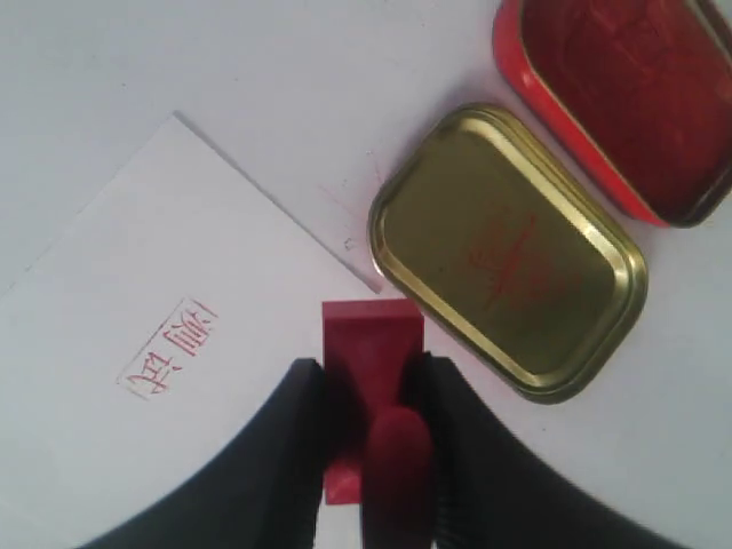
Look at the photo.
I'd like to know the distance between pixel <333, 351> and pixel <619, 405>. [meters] I get 0.219m.
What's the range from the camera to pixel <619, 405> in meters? Somewhere near 0.278m.
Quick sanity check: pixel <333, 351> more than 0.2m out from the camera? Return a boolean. False
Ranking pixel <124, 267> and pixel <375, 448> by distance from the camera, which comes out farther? Pixel <124, 267>.
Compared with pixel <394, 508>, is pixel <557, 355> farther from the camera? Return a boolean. True
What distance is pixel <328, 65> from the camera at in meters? About 0.223m from the camera.
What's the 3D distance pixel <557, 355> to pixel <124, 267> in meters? The distance is about 0.193m.
